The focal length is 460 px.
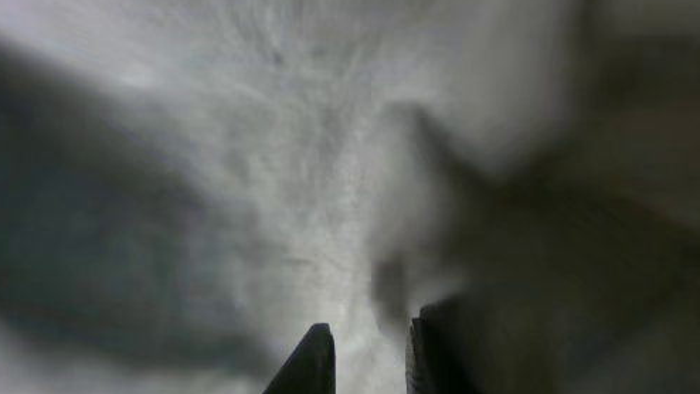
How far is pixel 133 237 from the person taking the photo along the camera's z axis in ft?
0.44

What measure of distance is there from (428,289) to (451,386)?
3.8 centimetres

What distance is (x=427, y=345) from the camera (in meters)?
0.08

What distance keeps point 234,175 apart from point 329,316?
0.04 metres

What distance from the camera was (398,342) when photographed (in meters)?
0.11

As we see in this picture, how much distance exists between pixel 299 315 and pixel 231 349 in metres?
0.03

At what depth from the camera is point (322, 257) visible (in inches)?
4.53

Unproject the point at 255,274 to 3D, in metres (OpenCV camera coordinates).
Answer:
(-0.025, 0.021, 0.124)

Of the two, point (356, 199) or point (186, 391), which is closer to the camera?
point (356, 199)

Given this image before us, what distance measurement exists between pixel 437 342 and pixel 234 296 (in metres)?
0.07

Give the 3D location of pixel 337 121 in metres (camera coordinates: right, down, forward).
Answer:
(-0.003, -0.018, 0.108)

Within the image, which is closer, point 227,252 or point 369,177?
point 369,177

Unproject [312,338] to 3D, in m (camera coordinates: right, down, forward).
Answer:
(-0.007, 0.026, 0.084)

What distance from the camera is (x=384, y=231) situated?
107mm

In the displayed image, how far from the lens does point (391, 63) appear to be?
9.9cm

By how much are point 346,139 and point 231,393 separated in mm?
79

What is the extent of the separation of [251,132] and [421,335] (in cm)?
6.5

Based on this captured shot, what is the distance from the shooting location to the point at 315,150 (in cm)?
11.1

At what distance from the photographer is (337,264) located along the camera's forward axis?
0.371ft

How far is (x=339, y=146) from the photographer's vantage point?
10.9 centimetres
